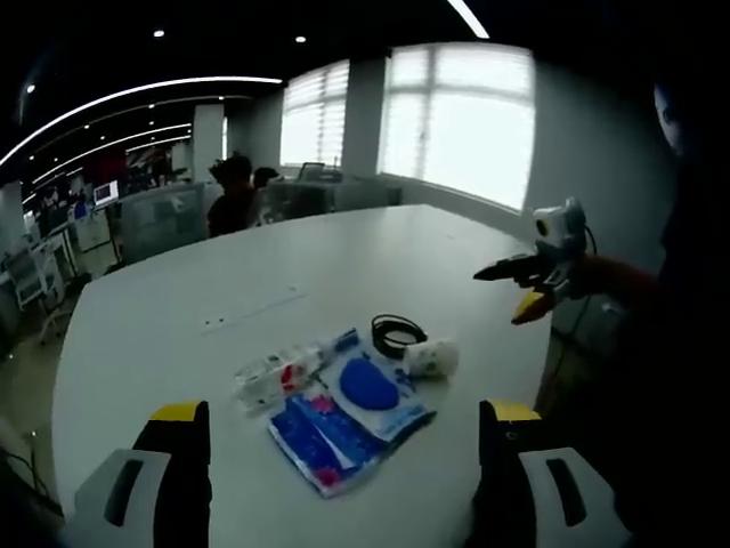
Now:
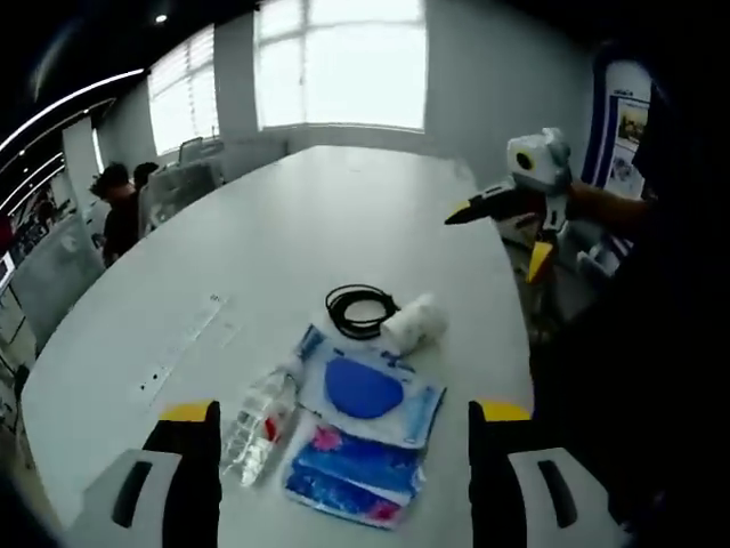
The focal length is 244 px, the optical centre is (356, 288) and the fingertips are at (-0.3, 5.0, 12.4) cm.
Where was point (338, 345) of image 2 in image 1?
[367, 351]
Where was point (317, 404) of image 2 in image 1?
[329, 381]
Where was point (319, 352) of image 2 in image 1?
[351, 350]
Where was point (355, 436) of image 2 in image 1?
[343, 411]
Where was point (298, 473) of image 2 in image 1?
[287, 415]
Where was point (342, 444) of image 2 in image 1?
[331, 412]
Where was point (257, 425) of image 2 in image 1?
[279, 366]
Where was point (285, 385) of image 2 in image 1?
[314, 354]
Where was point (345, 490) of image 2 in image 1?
[313, 442]
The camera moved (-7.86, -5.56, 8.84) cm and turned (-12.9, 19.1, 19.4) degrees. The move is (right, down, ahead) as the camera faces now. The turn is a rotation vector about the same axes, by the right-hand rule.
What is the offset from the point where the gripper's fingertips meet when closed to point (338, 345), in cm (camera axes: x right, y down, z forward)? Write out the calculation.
Same point in image 1: (367, 351)
Lens distortion: small
Corrected for the turn = (367, 351) rotated by (12.9, -19.1, -19.4) degrees = (297, 303)
Disparity in y = 303 - 345 = -42 px
Pixels from centre = 303 - 288 = 15 px
Depth = (focal length * move down - pixels from centre * move ahead) / disparity = (244 * (-5.56) - 15 * 8.84) / (-42) = (-1356.64 - 132.6) / (-42) = -1489.24 / (-42) = 35.5 cm
Right of the camera = (x - centre x) * depth / focal length = (338 - 356) * 35.5 / 244 = -2.6 cm
Down from the camera = (y - centre y) * depth / focal length = (345 - 288) * 35.5 / 244 = 8.3 cm
Offset = (right, down, depth) - fingertips = (-2.6, 8.3, 35.5) - (-0.3, 5.0, 12.4) = (-2.3, 3.3, 23.1) cm
Between the fingers? no
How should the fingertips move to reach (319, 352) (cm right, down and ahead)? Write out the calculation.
Same point in image 1: (351, 350)
Lens distortion: small
Corrected for the turn = (351, 350) rotated by (12.9, -19.1, -19.4) degrees = (281, 308)
Disparity in y = 308 - 352 = -44 px
Pixels from centre = 308 - 288 = 20 px
Depth = (focal length * move down - pixels from centre * move ahead) / disparity = (244 * (-5.56) - 20 * 8.84) / (-44) = (-1356.64 - 176.8) / (-44) = -1533.44 / (-44) = 34.9 cm
Right of the camera ≈ -5.5 cm
Down from the camera ≈ 9.5 cm
Offset = (right, down, depth) - fingertips = (-5.5, 9.5, 34.9) - (-0.3, 5.0, 12.4) = (-5.2, 4.5, 22.5) cm
Between the fingers? no
